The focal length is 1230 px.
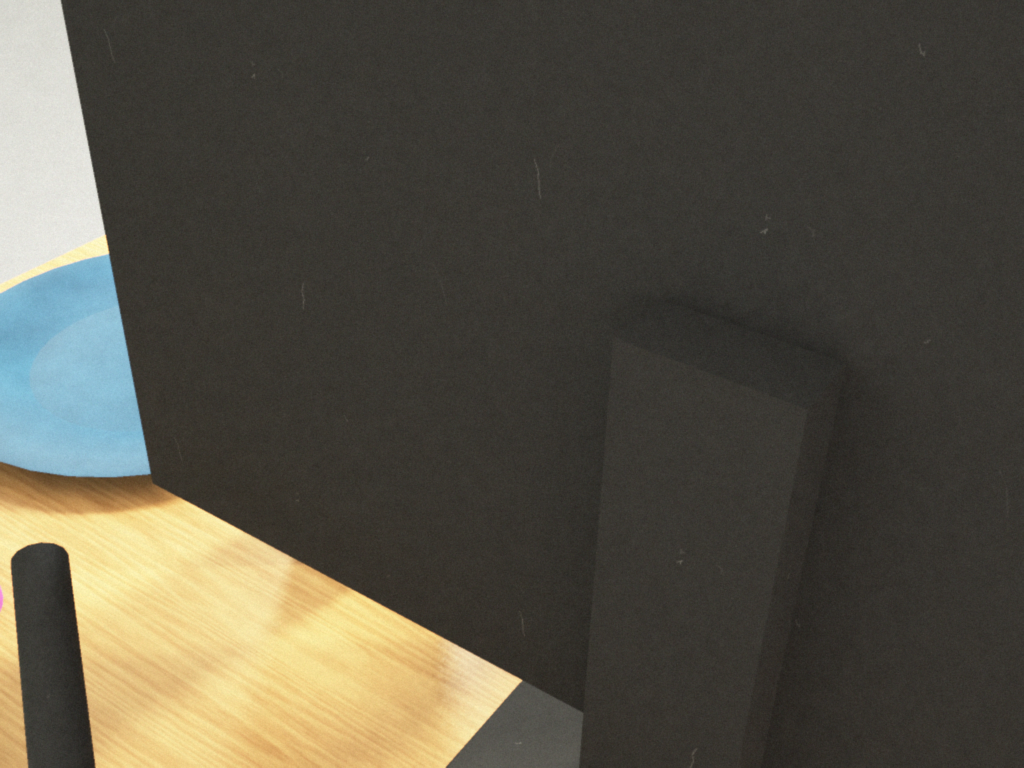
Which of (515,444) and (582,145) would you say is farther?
(515,444)

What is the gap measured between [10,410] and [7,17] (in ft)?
10.309

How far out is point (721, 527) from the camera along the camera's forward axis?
1.104 feet

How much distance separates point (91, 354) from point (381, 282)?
0.462m

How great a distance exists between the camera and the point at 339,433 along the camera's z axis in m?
0.461

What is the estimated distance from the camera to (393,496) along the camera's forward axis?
1.509 feet

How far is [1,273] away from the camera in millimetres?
2320

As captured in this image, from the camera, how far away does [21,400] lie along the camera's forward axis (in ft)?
2.491

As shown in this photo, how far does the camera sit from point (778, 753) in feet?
1.333

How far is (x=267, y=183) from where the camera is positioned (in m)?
0.417

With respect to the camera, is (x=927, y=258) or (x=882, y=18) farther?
(x=927, y=258)

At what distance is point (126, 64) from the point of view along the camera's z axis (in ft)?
1.409

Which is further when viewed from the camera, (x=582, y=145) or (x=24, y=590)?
(x=24, y=590)

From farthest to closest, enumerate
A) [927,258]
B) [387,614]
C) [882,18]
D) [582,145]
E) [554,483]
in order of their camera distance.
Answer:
[387,614]
[554,483]
[582,145]
[927,258]
[882,18]

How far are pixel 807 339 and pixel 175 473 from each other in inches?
12.56

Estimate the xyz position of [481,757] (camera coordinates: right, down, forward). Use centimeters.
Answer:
(-1.3, 16.5, 54.3)

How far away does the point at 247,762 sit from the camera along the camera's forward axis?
55.1 cm

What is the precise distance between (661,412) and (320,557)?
22.5 centimetres

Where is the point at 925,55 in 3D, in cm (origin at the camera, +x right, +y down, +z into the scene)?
(9.1, -7.2, 27.2)

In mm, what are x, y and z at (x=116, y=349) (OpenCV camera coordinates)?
(-261, -23, 812)

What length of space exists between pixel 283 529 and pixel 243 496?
2.3 centimetres

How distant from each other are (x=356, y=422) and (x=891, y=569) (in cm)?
19.9

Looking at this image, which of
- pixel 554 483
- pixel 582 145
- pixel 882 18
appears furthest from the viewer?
pixel 554 483
